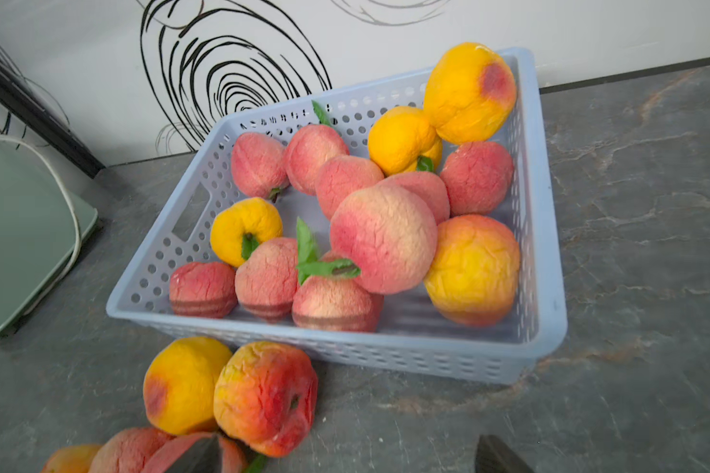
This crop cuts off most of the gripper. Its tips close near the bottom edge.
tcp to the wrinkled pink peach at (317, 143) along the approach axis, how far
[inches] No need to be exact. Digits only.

11

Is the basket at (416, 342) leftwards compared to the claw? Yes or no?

No

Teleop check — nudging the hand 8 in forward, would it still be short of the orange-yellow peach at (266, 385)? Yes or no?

No

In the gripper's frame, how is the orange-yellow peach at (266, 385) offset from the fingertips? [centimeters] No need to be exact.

left: 5, down: 7, forward: 9

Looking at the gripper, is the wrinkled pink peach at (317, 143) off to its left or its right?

left

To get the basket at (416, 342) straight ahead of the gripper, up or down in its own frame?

down

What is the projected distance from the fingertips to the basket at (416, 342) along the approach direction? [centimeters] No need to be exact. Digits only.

8

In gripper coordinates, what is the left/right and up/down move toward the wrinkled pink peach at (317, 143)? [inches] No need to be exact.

left: 1, up: 2

